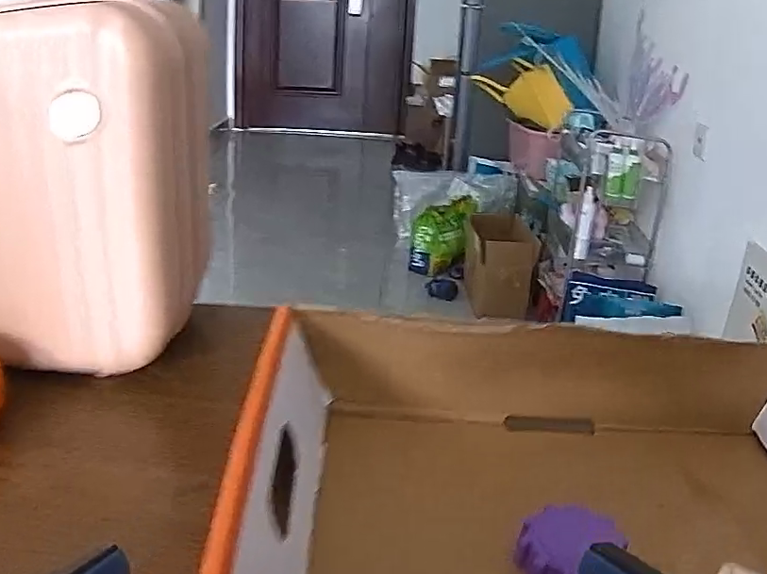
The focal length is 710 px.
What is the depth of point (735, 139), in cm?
140.6
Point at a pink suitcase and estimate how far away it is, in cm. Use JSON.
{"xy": [31, 120], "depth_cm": 34.0}
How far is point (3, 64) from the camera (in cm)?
32.1
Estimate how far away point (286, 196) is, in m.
3.37
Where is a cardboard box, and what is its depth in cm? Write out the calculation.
Pixel: (503, 248)
Edges: (466, 264), (535, 268)
Span in pixels = √((535 - 466)² + (268 - 264)²) = 69 px
Physical span ≈ 22.8 cm
Depth = focal length · physical span / span in pixels = 710 · 22.8 / 69 = 234.6 cm
